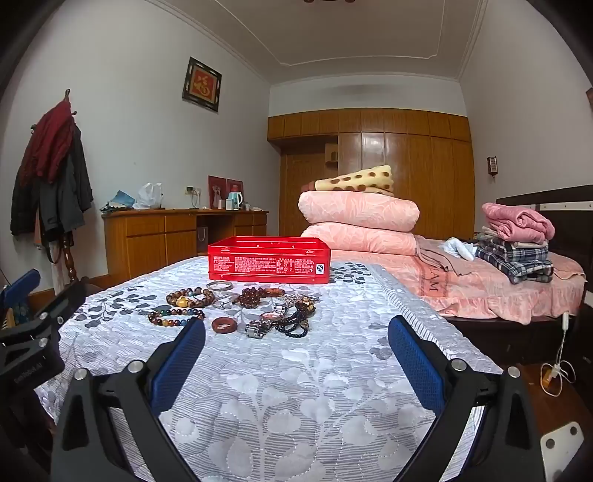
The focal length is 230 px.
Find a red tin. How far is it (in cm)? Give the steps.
Position in the image: (269, 265)
Endpoints: (208, 257), (330, 261)
Size in pixels = √((330 - 208)² + (261 - 257)²) = 122 px
Real size ≈ 24.1 cm
Depth = focal length × real size / size in pixels = 230 × 24.1 / 122 = 45.4 cm
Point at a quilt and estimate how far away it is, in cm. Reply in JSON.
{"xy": [297, 389], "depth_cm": 15.0}
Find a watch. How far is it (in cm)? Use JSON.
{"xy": [264, 326], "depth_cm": 25.1}
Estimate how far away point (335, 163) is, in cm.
376.2
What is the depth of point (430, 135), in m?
2.876
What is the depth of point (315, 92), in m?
3.493
